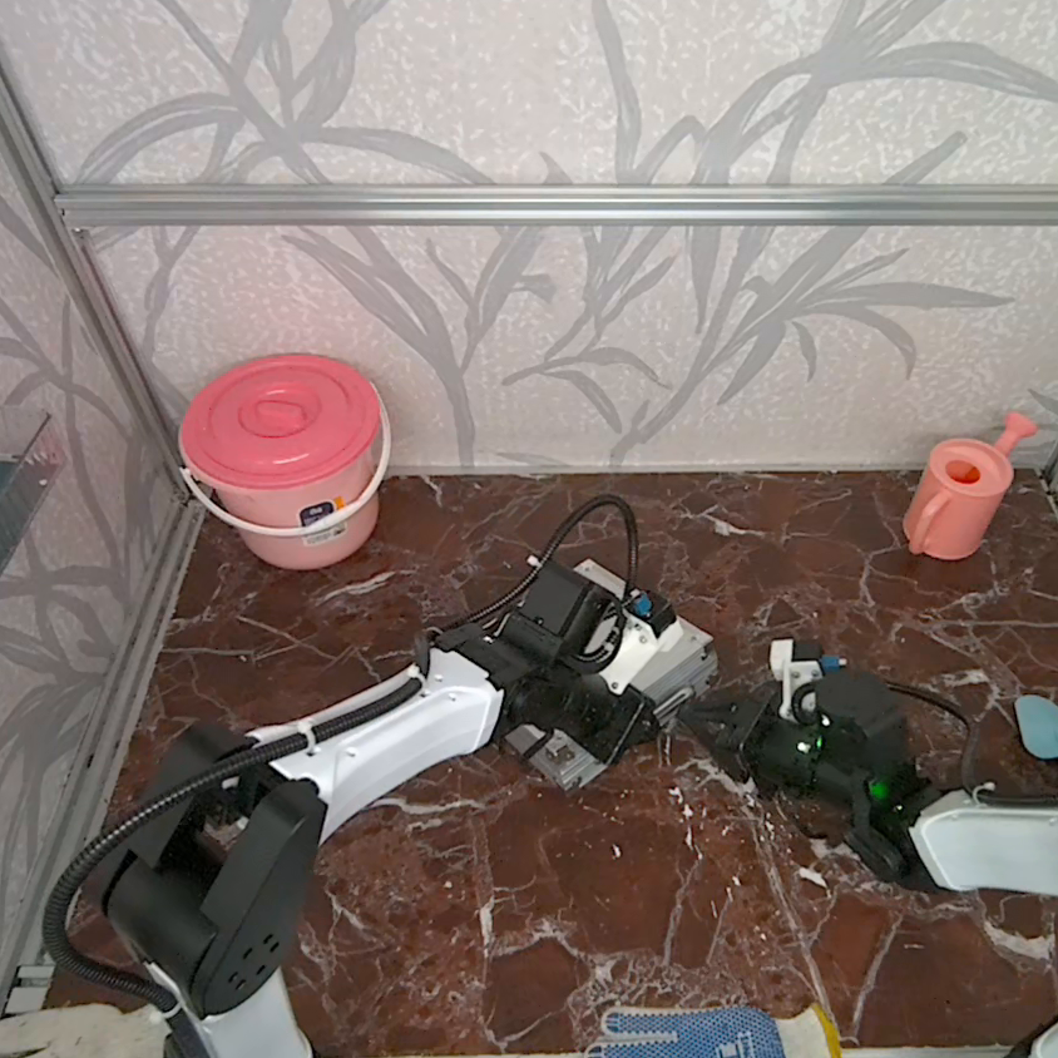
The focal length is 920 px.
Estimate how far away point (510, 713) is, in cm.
65.4
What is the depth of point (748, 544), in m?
1.16
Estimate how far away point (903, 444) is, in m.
1.26
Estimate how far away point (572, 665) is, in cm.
78.2
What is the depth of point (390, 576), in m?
1.13
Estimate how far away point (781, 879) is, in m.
0.89
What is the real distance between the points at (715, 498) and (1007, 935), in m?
0.60
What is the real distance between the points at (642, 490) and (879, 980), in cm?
63.7
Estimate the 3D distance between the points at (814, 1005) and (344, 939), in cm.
42.9
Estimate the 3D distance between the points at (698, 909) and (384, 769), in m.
0.45
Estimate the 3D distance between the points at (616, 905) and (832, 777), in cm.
25.7
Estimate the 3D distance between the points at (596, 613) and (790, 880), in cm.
36.0
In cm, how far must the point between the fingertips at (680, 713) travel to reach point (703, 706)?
3.0
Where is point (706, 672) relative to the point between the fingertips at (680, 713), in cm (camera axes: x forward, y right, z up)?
5.0, 3.2, 3.4
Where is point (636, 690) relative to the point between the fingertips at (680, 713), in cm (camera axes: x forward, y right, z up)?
-8.3, -4.7, 3.5
